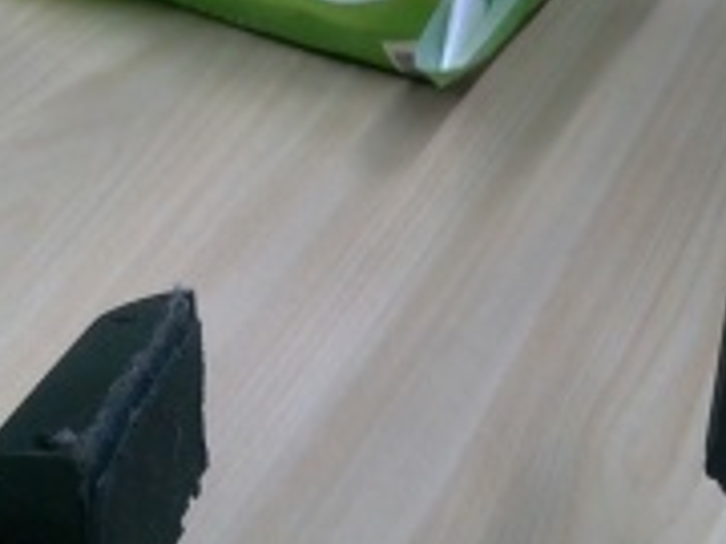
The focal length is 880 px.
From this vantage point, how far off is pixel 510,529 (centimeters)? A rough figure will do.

The camera is 17cm from pixel 510,529.

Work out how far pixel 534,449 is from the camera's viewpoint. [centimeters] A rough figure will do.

Approximately 18cm.

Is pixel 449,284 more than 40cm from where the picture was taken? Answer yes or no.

No

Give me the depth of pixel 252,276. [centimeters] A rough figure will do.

It's about 21cm away.

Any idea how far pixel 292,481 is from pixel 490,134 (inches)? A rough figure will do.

That's roughly 4in.

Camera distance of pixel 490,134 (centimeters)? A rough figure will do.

Maybe 24cm.

